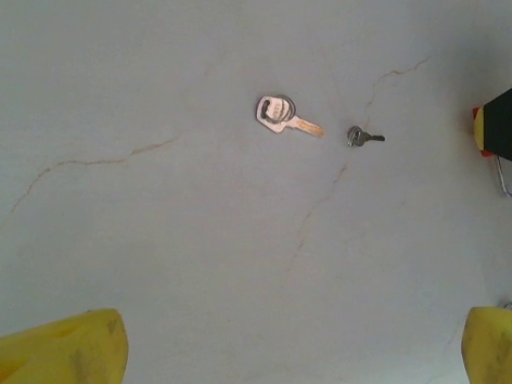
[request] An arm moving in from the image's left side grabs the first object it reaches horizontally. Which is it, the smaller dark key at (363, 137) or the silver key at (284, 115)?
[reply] The silver key
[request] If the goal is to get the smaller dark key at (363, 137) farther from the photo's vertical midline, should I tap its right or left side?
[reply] Left
